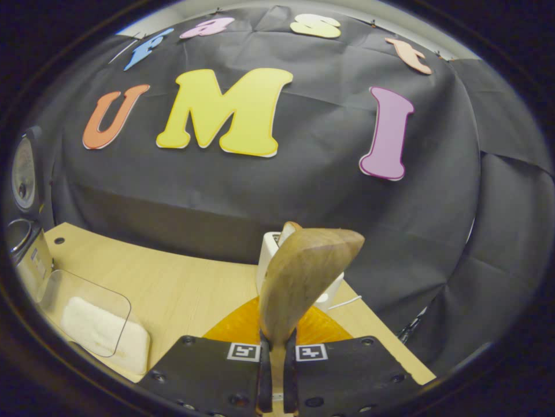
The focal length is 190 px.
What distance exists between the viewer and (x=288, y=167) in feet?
1.472

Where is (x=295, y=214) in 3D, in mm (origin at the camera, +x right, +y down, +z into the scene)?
(46, 16, 486)

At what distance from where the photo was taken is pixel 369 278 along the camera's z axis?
53.0cm

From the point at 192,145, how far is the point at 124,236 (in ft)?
1.447

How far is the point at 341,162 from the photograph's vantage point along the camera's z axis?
1.442 ft

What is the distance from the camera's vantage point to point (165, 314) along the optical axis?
0.269 m

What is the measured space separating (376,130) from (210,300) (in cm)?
61.7

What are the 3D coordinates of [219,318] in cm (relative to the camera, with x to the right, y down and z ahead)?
(-11.5, 24.4, 30.6)

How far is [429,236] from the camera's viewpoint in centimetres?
46.6

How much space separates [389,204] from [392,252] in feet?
0.582

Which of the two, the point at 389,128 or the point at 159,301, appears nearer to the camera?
the point at 159,301

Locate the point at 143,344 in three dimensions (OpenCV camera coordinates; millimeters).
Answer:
(-208, 228, 153)

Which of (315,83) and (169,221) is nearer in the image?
(315,83)

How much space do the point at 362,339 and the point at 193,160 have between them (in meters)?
0.517

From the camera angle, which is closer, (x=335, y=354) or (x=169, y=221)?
(x=335, y=354)

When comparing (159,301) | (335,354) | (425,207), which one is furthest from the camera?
(425,207)

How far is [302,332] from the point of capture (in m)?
0.079

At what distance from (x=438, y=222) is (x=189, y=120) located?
826 millimetres

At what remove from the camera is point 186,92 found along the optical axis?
1.360 feet

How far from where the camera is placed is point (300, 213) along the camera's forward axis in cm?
48.5

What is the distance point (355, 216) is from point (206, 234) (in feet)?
1.374

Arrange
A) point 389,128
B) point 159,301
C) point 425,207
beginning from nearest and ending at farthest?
point 159,301 → point 389,128 → point 425,207

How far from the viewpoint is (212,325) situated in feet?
0.921
